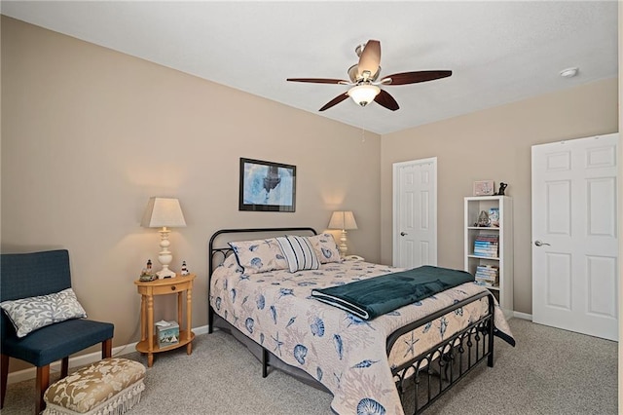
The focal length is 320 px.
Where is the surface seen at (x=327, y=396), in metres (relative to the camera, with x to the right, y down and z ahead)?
(0.12, 1.36, 2.31)

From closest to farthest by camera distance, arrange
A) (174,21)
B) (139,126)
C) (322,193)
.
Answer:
(174,21) → (139,126) → (322,193)

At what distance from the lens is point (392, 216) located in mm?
5648

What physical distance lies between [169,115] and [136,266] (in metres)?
1.54

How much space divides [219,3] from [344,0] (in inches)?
34.8

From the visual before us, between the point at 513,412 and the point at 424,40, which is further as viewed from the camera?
the point at 424,40

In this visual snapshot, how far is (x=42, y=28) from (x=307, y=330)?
3171 mm

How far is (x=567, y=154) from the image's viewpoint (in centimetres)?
372

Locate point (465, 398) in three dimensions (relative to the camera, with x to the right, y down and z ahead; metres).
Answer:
(1.08, 1.34, 2.25)

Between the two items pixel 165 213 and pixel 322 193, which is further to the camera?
pixel 322 193

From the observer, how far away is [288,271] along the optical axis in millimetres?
3367

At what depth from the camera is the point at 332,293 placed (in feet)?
6.98

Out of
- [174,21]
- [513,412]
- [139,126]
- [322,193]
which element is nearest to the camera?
[513,412]

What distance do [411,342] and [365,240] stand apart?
3.53 meters

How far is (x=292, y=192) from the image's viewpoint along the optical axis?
438cm

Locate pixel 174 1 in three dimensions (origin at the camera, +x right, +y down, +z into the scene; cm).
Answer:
(-97, -146, 227)

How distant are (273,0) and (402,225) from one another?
13.6 ft

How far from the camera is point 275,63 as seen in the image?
3.17 m

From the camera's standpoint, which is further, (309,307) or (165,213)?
(165,213)

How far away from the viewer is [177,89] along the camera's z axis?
335 centimetres

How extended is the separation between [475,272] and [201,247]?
11.9 feet

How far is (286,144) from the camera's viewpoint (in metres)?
4.34

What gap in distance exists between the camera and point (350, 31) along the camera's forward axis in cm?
260
